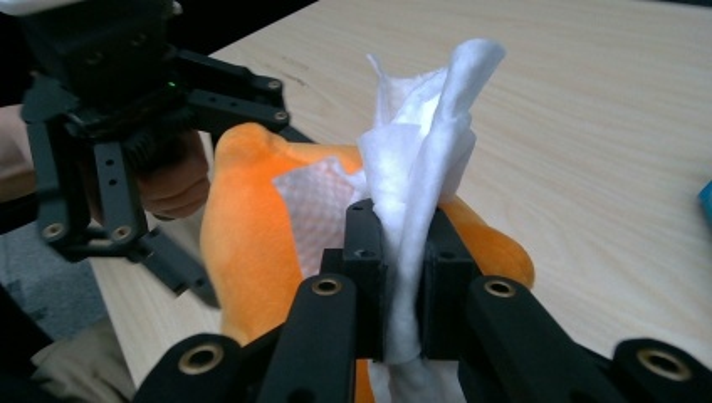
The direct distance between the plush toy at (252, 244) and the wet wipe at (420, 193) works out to 5.2 cm.
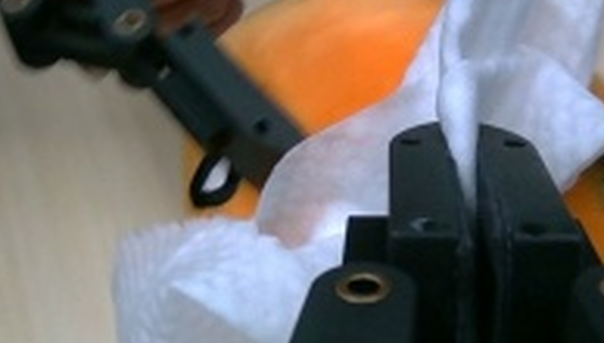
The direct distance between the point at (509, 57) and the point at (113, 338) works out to 18.3 cm.
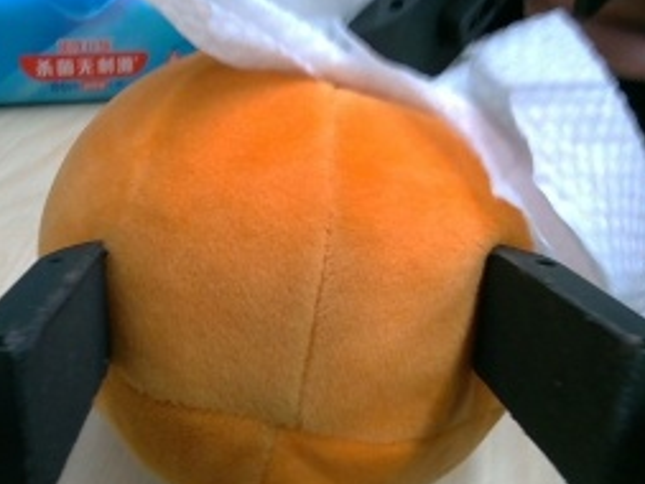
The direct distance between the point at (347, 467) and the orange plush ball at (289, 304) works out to 2.9 cm.
